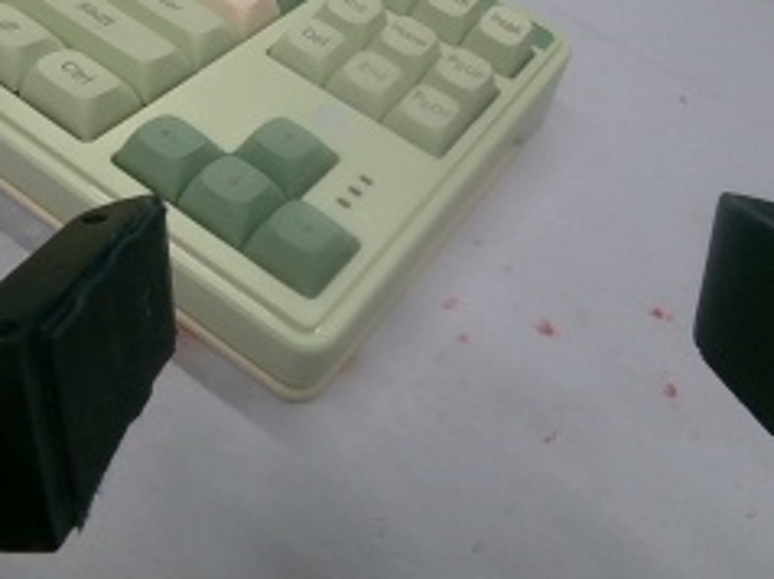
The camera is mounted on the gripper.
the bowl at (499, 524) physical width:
No bowl in this image.
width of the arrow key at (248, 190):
17 mm.
